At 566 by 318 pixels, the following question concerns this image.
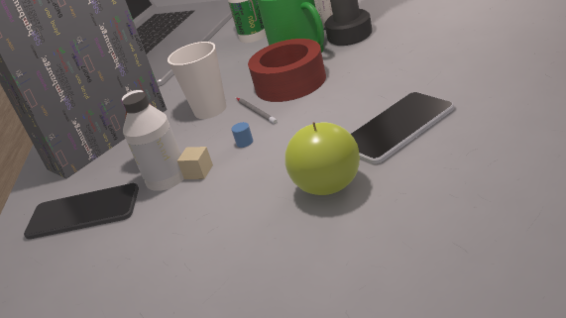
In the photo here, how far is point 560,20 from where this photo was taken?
0.923 meters

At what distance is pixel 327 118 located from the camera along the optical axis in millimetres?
845

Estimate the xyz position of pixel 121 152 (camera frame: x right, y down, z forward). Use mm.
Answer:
(-242, -10, 902)

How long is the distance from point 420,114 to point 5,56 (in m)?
0.535

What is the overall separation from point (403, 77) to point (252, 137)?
0.236m

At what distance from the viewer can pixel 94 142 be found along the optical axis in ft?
2.935

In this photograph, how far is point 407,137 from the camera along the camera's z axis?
749mm

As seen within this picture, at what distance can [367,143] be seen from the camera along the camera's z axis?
0.758 meters

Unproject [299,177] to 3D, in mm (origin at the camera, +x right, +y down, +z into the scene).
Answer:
(18, 21, 671)

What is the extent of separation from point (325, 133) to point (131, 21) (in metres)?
0.396

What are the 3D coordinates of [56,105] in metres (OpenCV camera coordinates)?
(-0.315, -0.075, 0.837)

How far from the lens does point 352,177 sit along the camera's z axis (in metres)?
0.681

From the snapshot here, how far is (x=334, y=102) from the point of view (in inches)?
34.52

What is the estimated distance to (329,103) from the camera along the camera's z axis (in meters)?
0.878

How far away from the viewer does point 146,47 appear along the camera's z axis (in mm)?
1210
